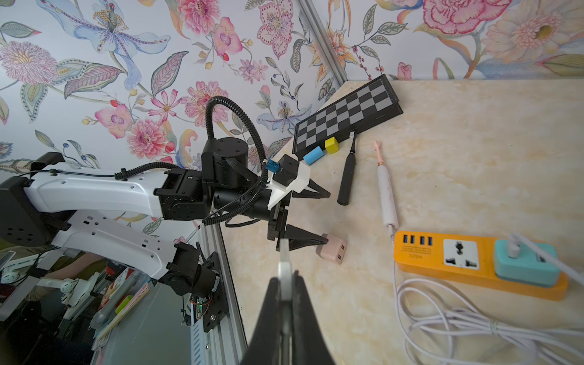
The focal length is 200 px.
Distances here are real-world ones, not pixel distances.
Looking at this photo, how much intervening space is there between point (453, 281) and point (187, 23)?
82.4 centimetres

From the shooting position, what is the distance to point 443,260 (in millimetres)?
269

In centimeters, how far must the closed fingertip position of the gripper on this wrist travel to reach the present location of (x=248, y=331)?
40.9

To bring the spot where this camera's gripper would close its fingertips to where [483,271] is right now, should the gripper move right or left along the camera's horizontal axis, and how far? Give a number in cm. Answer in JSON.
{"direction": "right", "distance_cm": 23.3}

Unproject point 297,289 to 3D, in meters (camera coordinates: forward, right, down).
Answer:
(0.084, 0.005, 0.044)

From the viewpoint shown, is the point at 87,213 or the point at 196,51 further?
the point at 196,51

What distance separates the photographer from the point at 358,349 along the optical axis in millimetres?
291

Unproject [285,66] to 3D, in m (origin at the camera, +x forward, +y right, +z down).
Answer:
(0.755, 0.000, -0.374)

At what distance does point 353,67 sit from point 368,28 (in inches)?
6.51

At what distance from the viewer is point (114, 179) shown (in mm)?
317

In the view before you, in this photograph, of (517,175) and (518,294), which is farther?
(517,175)

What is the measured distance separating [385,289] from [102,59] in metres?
0.831

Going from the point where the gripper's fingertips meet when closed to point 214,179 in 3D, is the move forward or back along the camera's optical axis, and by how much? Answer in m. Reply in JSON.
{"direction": "forward", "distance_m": 0.215}

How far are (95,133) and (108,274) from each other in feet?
2.864

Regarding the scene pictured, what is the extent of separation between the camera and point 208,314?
1.613 ft

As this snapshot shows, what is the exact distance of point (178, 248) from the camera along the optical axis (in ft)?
1.579

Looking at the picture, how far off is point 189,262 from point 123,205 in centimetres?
22.4

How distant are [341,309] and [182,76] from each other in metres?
0.715

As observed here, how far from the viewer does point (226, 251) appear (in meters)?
0.619

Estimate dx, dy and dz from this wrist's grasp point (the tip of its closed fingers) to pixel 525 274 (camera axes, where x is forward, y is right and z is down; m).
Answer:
(0.107, 0.237, 0.041)

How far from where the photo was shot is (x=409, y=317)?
277 mm

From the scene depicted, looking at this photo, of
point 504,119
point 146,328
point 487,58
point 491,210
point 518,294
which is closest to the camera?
point 518,294

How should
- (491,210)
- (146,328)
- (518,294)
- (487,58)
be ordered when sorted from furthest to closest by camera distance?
(146,328) → (487,58) → (491,210) → (518,294)

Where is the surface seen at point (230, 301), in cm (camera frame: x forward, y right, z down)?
(48.4, -12.9, 28.0)

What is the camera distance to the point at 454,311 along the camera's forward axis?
0.839 ft

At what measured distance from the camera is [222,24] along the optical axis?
0.640 m

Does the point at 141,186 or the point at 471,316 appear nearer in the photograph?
the point at 471,316
